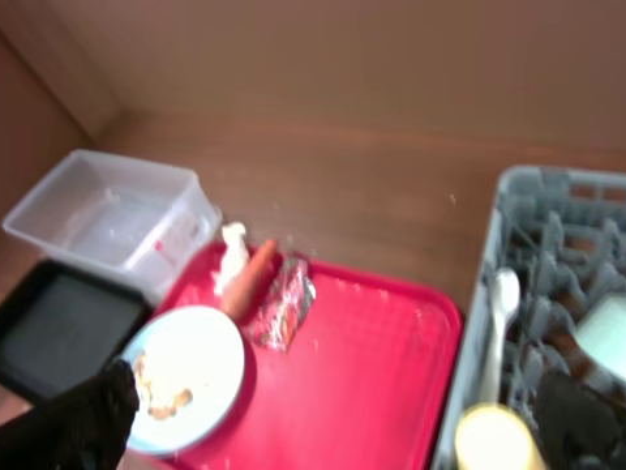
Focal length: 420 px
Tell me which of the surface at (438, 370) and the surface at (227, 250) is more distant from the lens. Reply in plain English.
The surface at (227, 250) is further.
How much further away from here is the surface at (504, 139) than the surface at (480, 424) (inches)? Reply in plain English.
Looks like 12.6 in.
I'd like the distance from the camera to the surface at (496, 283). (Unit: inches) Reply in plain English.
Maybe 17.2 in.
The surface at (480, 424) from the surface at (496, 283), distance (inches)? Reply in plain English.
It comes to 6.3 in.
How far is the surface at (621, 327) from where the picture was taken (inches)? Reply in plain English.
13.0 in or so.
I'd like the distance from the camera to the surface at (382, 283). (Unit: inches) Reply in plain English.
I'd estimate 21.2 in.
